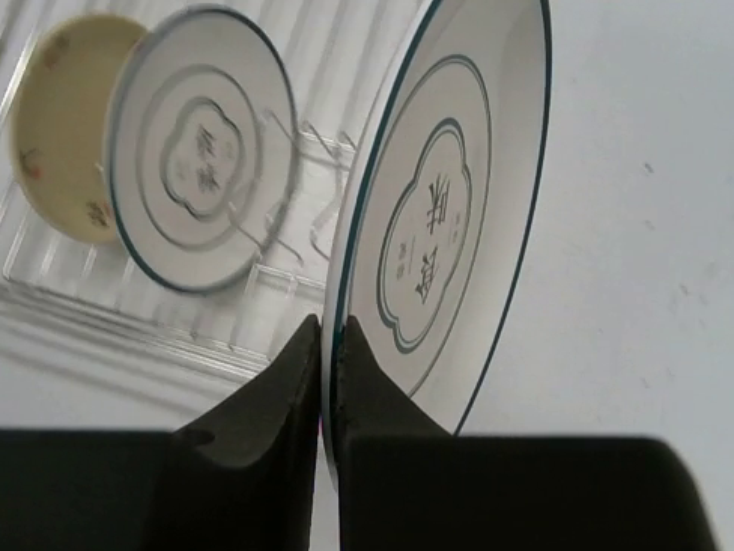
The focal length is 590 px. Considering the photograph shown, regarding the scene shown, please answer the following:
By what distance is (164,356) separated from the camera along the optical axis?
1.471ft

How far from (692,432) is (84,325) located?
477 millimetres

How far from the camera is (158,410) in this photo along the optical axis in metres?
0.442

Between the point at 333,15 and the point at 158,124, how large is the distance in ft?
0.697

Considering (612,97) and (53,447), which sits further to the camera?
(612,97)

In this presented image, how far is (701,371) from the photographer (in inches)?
18.35

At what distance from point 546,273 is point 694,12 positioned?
0.276 metres

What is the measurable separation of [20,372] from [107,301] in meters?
0.083

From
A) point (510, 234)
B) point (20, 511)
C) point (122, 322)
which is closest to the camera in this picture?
point (20, 511)

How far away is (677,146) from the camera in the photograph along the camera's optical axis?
19.51 inches

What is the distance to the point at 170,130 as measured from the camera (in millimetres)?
369

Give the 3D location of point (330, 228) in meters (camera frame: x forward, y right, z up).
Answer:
(0.469, -0.030, 0.038)

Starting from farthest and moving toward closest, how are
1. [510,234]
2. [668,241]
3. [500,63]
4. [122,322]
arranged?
[668,241]
[122,322]
[510,234]
[500,63]

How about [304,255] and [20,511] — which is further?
[304,255]

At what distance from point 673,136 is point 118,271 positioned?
47.0 cm

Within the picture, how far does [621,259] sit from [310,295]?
25.2 centimetres

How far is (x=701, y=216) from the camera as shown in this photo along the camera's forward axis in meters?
0.487

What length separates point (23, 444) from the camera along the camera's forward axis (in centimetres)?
3.4

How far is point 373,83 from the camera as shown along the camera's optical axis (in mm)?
488

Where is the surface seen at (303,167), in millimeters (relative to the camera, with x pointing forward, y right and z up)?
(476, -52, 87)

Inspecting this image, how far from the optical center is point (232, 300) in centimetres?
45.7

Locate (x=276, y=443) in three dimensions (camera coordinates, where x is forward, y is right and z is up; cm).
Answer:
(7.4, -1.1, -2.1)
